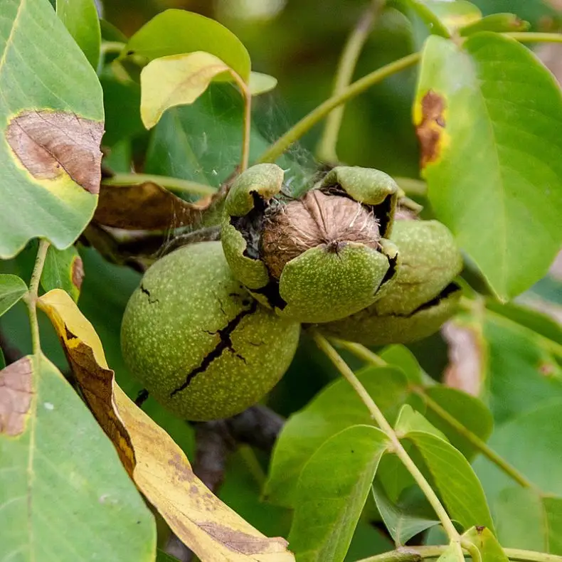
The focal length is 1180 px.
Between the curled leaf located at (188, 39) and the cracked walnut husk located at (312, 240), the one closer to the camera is the cracked walnut husk.
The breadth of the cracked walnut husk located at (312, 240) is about 5cm.
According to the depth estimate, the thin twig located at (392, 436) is 33cm from the camera.
